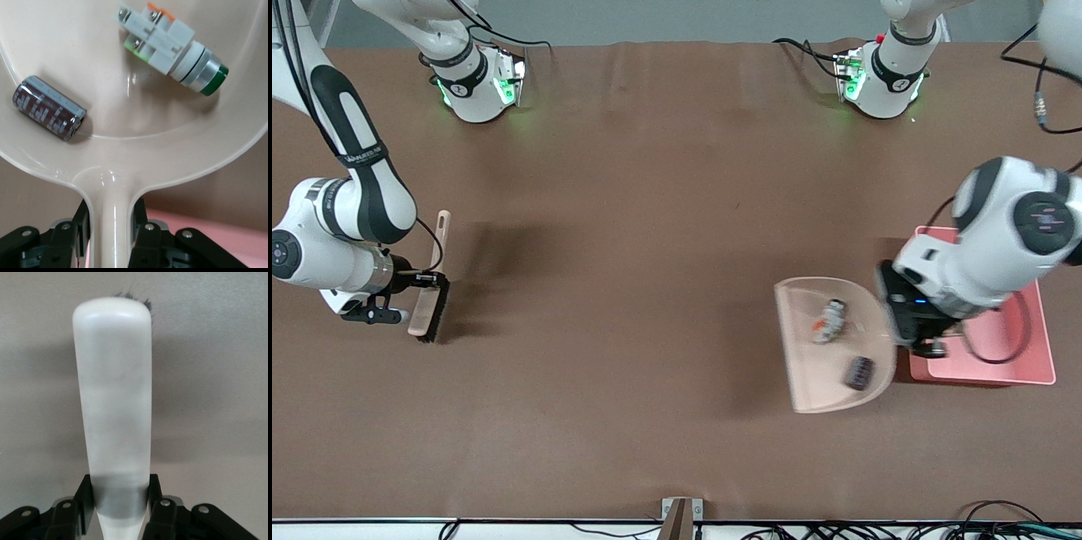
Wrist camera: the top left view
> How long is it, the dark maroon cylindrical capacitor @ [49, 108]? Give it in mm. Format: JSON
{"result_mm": 57}
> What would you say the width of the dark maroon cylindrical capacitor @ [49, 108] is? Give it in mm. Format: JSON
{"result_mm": 31}
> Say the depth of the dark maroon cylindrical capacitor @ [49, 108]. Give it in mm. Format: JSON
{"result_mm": 175}
